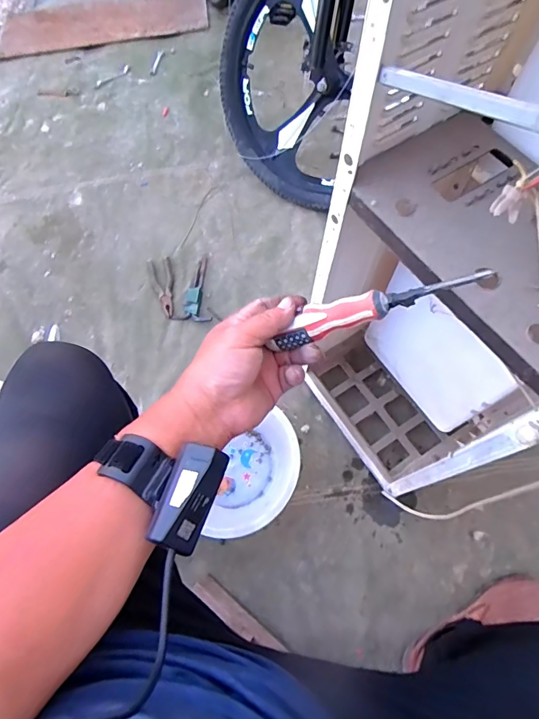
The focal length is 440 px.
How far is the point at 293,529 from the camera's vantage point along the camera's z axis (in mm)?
823

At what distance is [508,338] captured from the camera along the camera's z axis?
361 millimetres

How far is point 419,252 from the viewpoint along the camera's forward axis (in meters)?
0.395

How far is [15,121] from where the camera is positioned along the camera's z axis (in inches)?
50.30

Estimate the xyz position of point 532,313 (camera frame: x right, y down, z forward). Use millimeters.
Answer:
(211, -38, 364)

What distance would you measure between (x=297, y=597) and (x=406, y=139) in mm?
714

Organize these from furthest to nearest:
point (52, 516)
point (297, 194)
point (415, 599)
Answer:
point (297, 194) → point (415, 599) → point (52, 516)

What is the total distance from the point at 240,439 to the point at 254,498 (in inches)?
4.40

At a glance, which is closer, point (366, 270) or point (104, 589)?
point (104, 589)

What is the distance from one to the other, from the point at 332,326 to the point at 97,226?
95.4cm

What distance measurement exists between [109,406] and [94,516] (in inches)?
8.63

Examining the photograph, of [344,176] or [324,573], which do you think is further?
[324,573]

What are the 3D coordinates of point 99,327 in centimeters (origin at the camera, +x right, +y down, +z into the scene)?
(-40.2, -7.7, 101.4)

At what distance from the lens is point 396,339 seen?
2.505 ft

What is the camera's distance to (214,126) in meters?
1.198

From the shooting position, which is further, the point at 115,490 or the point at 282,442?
the point at 282,442

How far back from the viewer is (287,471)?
792 mm

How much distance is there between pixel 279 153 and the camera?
1.045 m

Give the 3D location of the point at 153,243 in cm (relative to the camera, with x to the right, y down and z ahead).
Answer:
(-29.7, -29.6, 109.0)

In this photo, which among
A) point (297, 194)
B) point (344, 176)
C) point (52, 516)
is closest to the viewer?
point (52, 516)

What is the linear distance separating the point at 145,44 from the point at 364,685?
1.670 metres

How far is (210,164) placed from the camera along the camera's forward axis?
46.05 inches

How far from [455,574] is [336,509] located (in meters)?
0.210
